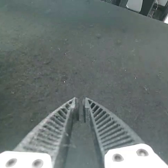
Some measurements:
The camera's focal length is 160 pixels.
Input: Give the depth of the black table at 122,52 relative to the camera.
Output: 331 mm
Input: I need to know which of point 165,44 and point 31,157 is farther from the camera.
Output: point 165,44
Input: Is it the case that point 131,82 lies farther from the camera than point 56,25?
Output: no
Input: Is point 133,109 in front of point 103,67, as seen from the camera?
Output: yes
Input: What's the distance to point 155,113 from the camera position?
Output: 252 mm
